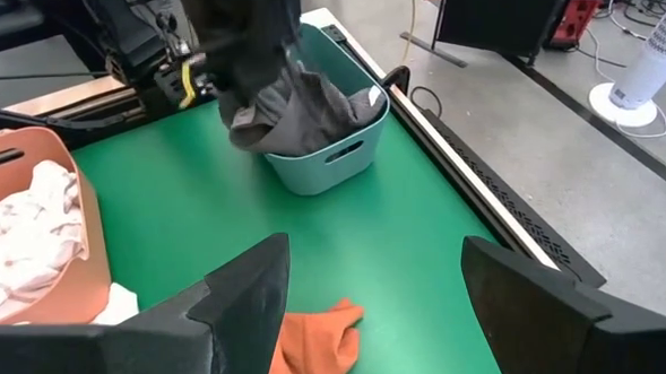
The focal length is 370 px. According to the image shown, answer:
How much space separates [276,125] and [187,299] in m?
0.404

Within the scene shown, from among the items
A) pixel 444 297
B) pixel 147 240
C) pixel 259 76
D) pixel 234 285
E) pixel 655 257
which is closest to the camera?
pixel 234 285

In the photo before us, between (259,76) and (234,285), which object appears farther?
(259,76)

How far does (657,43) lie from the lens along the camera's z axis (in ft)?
4.871

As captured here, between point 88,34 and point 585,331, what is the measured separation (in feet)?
3.458

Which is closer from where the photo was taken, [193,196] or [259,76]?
[259,76]

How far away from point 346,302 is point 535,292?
41.5 centimetres

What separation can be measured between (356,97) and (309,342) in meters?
0.320

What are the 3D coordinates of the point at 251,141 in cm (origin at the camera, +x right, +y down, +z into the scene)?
(-10.2, -5.7, 46.5)

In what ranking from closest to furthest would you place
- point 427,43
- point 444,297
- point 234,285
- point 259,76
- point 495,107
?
point 234,285, point 259,76, point 444,297, point 495,107, point 427,43

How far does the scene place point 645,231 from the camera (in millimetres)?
1410

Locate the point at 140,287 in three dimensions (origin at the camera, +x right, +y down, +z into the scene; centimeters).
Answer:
(-26.0, 13.7, 50.2)

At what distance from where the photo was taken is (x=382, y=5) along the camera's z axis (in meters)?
2.496

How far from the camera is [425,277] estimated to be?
483mm

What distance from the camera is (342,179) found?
0.567m

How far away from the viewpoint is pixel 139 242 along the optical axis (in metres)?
0.543

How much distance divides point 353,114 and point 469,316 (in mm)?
301

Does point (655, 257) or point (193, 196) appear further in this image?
point (655, 257)

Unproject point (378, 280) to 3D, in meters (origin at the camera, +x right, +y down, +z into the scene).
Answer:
(0.060, 0.124, 0.485)

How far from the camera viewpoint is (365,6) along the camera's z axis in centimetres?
249.9

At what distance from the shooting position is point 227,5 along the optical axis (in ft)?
1.095

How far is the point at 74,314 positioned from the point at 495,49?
2263 mm

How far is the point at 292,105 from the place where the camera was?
475 millimetres
